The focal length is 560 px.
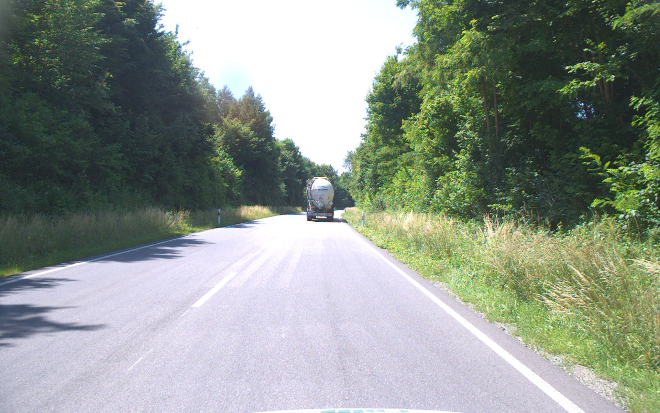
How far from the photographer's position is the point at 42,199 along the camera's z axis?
21074 mm

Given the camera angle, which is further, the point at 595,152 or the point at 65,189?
the point at 65,189

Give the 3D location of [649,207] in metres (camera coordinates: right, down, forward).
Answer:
(6.43, 0.09, 11.35)

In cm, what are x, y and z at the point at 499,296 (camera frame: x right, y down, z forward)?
(260, 140, 877)

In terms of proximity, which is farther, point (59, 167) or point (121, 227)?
point (59, 167)

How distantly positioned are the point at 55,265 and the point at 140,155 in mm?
22479

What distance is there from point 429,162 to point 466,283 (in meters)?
21.5

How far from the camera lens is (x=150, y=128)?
38253 mm

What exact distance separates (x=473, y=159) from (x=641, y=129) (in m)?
11.2

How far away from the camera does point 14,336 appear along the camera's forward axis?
6264 millimetres

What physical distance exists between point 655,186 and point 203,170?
4256cm

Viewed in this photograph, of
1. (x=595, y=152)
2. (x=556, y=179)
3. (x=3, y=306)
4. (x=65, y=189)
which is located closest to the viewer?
(x=3, y=306)

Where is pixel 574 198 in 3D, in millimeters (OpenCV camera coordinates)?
(6408, -119, 14883)

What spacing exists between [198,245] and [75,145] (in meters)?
9.39

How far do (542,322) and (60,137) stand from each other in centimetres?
2197

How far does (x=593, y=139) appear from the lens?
1457 centimetres

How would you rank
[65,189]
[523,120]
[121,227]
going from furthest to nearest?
[65,189]
[121,227]
[523,120]

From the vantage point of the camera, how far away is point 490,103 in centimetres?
2210

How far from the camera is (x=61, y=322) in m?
6.94

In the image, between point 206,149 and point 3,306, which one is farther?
point 206,149

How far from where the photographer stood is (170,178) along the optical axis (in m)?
40.2

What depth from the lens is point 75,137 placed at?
26.2m

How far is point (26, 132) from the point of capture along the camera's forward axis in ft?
66.4
